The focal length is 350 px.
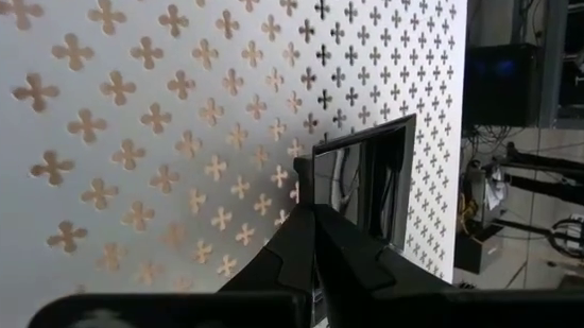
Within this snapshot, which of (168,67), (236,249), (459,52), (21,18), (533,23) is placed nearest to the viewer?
(21,18)

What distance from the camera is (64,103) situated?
0.244 ft

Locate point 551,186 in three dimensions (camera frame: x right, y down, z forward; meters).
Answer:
(2.203, 0.190, 2.936)

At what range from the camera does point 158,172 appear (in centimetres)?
9.1

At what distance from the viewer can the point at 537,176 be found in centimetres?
302.3

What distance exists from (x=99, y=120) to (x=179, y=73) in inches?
0.92

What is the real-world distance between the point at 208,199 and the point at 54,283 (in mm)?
42

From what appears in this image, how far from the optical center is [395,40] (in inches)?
6.12

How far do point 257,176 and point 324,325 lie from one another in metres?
0.077

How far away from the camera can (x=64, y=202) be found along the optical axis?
7.7 cm

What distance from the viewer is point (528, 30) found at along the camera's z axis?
7.500ft

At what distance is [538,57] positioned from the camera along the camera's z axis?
81.27 inches

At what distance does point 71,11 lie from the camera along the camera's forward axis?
73 millimetres

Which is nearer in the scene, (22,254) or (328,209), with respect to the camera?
(22,254)

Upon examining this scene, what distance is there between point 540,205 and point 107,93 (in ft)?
12.685

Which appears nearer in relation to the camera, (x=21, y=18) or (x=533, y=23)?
(x=21, y=18)

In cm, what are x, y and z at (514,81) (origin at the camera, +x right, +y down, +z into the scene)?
(132.1, -49.2, 205.3)

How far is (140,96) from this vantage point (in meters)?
0.085

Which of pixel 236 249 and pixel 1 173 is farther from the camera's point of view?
pixel 236 249

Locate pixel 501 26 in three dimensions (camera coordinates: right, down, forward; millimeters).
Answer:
(1469, -967, 2417)

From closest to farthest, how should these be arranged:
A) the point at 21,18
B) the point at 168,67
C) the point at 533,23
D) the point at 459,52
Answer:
the point at 21,18, the point at 168,67, the point at 459,52, the point at 533,23

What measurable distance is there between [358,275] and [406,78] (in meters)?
0.125

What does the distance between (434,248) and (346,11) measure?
15.2 centimetres
